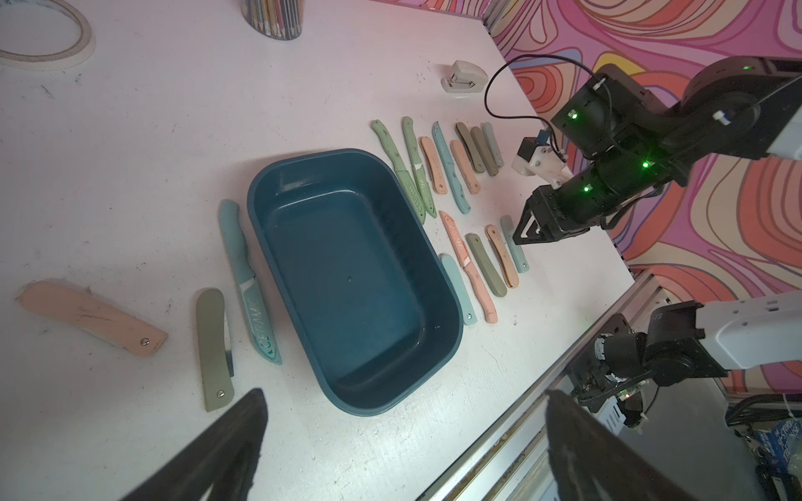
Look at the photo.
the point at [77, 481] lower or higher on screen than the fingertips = lower
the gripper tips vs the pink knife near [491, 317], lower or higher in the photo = lower
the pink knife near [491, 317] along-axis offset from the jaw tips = 24.4 centimetres
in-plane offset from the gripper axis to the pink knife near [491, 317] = right: 12.4 centimetres, then down: 17.2 centimetres
